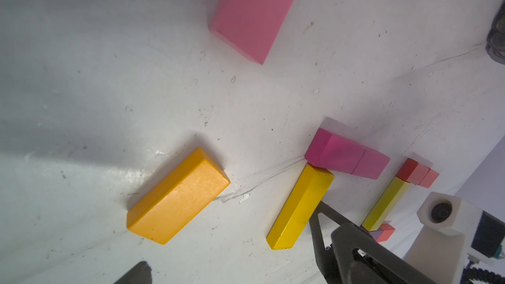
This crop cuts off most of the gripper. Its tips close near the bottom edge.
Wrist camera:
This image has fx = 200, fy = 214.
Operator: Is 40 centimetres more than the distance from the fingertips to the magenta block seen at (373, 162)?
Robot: yes
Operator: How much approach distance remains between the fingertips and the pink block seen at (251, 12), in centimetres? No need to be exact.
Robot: 5 centimetres
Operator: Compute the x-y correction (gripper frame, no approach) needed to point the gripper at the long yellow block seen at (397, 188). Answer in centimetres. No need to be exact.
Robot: right 21 centimetres, down 8 centimetres
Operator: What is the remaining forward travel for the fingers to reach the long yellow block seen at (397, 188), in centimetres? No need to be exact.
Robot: 18 centimetres
